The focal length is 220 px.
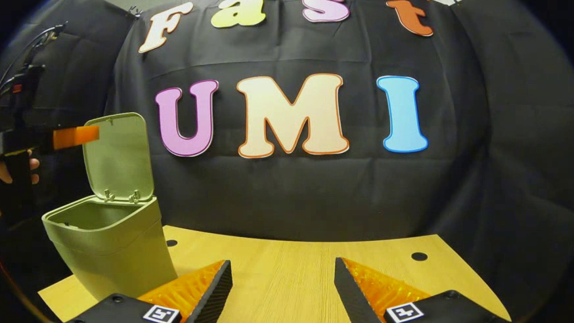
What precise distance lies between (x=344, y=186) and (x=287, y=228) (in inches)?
9.98

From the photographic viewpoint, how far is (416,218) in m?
0.636

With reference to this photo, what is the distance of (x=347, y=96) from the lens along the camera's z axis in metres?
0.635

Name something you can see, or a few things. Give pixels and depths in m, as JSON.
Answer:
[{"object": "wooden table", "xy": [291, 320], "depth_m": 0.313}]

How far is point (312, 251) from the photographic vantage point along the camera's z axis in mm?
603

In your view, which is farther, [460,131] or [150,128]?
[150,128]

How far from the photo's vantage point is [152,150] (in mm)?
733

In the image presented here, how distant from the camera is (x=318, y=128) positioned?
650 mm

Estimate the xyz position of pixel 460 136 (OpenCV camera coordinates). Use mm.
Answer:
(646, -112, 578)

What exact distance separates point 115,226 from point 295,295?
1.359ft

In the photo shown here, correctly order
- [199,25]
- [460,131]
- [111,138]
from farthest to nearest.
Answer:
[199,25] > [460,131] > [111,138]

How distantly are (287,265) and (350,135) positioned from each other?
487mm

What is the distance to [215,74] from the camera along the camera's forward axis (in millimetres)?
679

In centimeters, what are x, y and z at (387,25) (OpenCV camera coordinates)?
(40.4, -62.4, 59.7)

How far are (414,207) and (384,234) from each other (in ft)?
0.506

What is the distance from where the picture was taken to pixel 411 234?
646mm

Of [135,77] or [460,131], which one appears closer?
[460,131]

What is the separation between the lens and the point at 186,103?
0.703m
